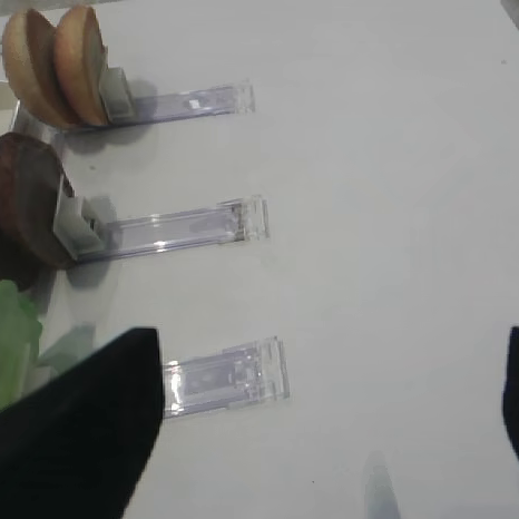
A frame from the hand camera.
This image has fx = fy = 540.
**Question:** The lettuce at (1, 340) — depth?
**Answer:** 28.5 centimeters

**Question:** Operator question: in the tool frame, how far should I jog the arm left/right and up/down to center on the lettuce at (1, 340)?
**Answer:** 17.2 centimeters left and 8.0 centimeters down

